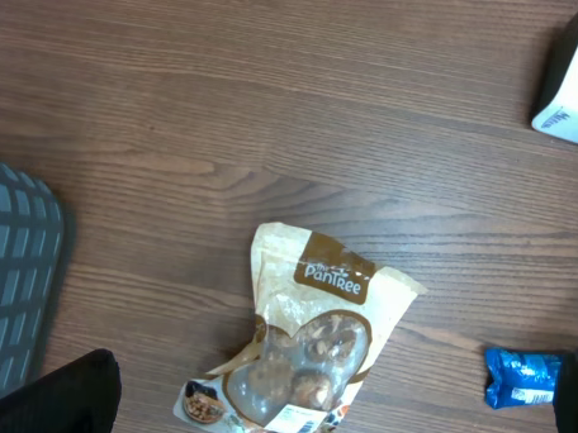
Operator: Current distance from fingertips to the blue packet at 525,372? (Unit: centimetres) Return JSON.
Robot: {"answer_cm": 35.7}
